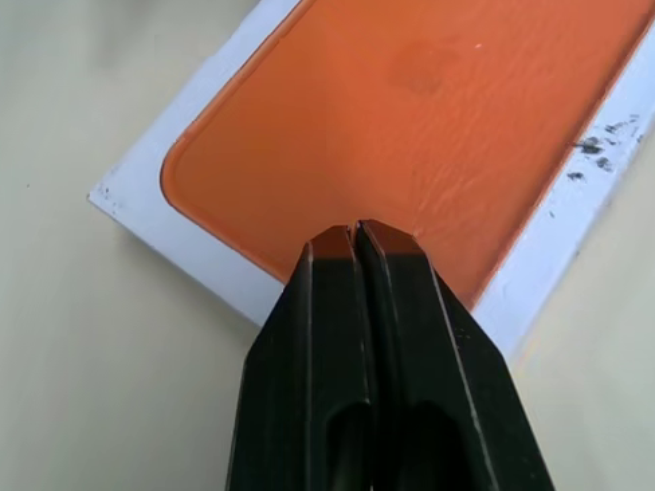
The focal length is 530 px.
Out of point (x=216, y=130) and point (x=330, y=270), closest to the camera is point (x=330, y=270).
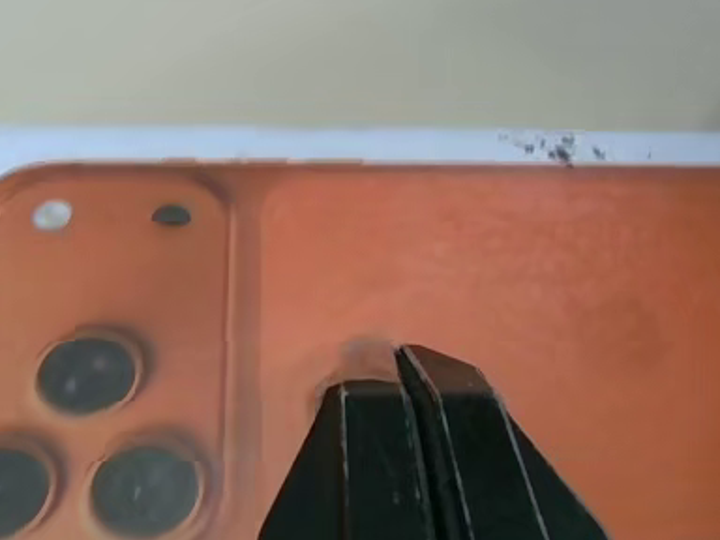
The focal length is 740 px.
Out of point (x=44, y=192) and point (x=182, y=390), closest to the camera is point (x=182, y=390).
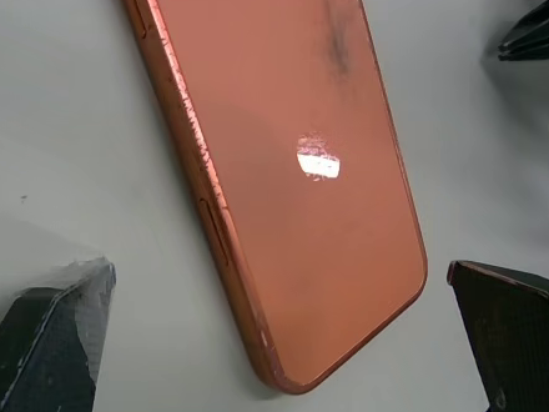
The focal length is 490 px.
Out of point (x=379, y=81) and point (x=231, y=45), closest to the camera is point (x=231, y=45).
